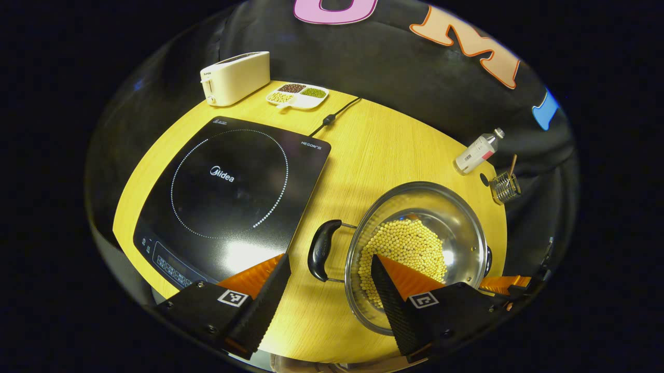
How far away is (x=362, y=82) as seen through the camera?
42.4 cm

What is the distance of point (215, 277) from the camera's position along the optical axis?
13.4 cm

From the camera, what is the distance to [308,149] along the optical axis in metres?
0.253

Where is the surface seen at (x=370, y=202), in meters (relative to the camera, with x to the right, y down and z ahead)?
(0.066, 0.027, 0.281)

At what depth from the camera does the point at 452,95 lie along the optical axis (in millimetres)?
324

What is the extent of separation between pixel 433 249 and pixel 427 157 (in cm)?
26.4

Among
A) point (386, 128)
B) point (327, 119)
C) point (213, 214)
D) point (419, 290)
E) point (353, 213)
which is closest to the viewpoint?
point (419, 290)

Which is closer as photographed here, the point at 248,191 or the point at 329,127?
the point at 248,191

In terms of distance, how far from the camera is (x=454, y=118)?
1.308 ft

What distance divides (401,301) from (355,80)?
1.947ft

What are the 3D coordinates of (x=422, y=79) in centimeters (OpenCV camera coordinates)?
(26.5, -37.0, 33.0)

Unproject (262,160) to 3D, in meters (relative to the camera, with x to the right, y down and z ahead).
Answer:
(-0.103, -0.048, 0.226)

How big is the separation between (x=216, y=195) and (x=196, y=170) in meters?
0.069

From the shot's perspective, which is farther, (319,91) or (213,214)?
(319,91)

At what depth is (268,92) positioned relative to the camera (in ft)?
1.368

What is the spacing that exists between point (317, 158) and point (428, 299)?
0.236 meters

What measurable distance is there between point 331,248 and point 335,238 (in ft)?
0.061

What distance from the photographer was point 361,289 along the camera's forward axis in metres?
0.196

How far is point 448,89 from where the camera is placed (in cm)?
31.6

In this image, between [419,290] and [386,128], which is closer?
[419,290]

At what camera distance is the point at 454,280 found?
20.5 centimetres

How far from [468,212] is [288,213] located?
29.4 centimetres

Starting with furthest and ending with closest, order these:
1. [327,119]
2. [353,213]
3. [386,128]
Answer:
[386,128]
[327,119]
[353,213]
